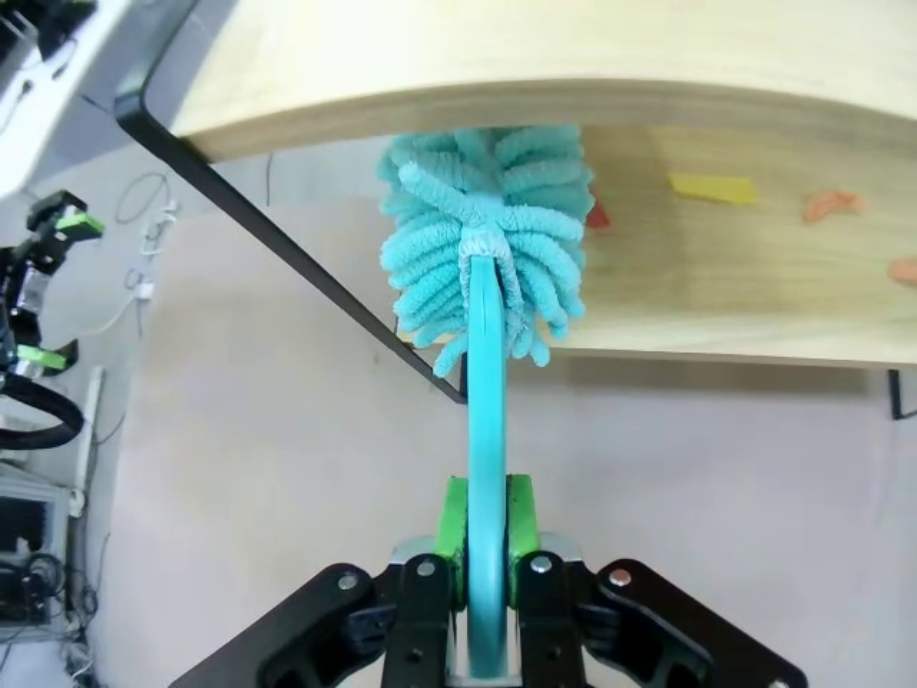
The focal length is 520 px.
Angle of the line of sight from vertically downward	22°
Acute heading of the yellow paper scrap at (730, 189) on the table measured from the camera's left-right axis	6°
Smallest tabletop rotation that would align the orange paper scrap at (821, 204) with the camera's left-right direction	10°
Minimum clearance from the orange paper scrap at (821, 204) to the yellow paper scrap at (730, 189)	0.03 m
